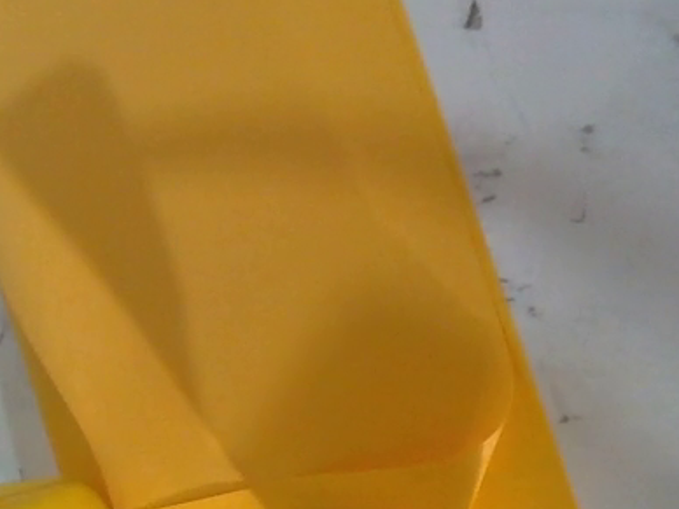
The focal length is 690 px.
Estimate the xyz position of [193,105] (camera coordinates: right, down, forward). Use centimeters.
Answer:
(-2.0, -2.0, 9.3)

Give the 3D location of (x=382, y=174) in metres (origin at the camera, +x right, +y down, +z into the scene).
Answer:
(0.005, -0.009, 0.078)

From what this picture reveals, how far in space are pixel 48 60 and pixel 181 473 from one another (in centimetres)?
6.9

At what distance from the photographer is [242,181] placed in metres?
0.09

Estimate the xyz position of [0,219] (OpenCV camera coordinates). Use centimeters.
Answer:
(-6.3, -0.7, 12.7)

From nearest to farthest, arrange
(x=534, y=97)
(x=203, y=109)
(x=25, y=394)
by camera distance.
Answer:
(x=534, y=97) < (x=203, y=109) < (x=25, y=394)

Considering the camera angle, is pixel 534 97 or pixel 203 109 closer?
pixel 534 97

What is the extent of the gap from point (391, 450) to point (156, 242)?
0.05m

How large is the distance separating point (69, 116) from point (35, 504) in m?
0.06

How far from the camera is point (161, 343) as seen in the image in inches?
4.11

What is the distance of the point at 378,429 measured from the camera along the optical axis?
0.270 ft

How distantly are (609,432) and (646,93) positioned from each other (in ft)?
0.11

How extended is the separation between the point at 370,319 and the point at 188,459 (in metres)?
0.04

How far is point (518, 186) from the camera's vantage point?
70 millimetres

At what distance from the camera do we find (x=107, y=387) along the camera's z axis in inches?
4.53

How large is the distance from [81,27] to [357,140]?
52 mm

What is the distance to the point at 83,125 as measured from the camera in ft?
0.35

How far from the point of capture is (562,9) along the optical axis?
65mm

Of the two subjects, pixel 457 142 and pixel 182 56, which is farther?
pixel 182 56

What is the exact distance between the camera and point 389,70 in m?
0.08

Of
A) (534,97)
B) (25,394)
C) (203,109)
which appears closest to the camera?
(534,97)

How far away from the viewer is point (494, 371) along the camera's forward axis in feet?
0.24
